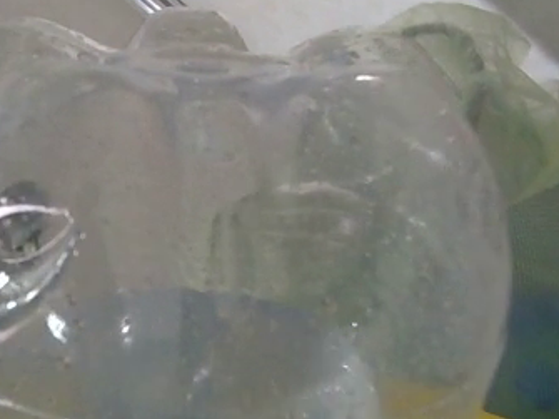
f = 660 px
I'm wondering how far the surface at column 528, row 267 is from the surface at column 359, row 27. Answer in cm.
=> 45.2 cm
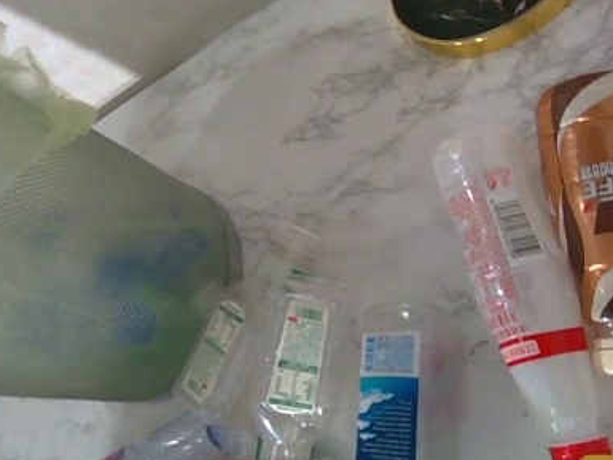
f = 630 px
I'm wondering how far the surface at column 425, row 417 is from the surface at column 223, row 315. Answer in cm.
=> 17.2 cm
